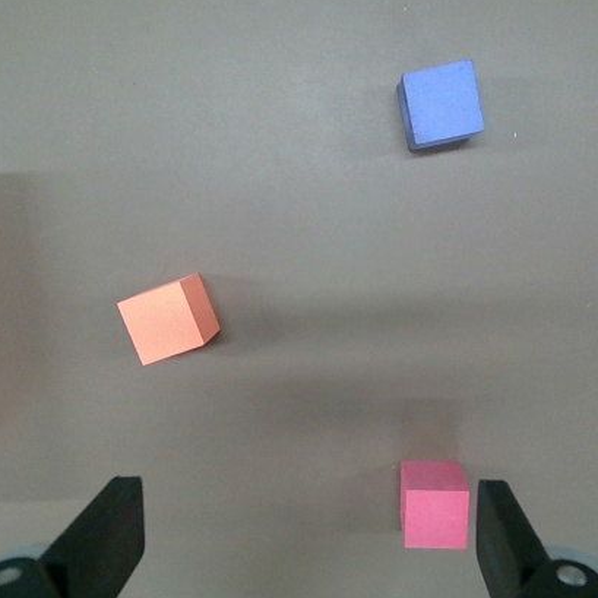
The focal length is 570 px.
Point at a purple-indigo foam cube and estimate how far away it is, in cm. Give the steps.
Pixel: (442, 106)
Edge pixels: (432, 68), (449, 143)
Size in pixels = sqrt((449 - 432)^2 + (143 - 68)^2) = 77 px
Real size: about 6.2 cm
Depth = focal length * real size / size in pixels = 570 * 6.2 / 77 = 45.9 cm
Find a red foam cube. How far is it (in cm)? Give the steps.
Pixel: (436, 503)
Edge pixels: (434, 461), (434, 547)
Size in pixels = 547 - 461 = 86 px
Real size: about 7.9 cm
Depth = focal length * real size / size in pixels = 570 * 7.9 / 86 = 52.4 cm
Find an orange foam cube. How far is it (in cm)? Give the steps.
Pixel: (167, 320)
Edge pixels: (129, 335), (212, 305)
Size in pixels = sqrt((212 - 129)^2 + (335 - 305)^2) = 88 px
Real size: about 7.8 cm
Depth = focal length * real size / size in pixels = 570 * 7.8 / 88 = 50.5 cm
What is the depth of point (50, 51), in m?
0.517
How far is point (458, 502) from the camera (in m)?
0.516
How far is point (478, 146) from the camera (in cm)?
52.7
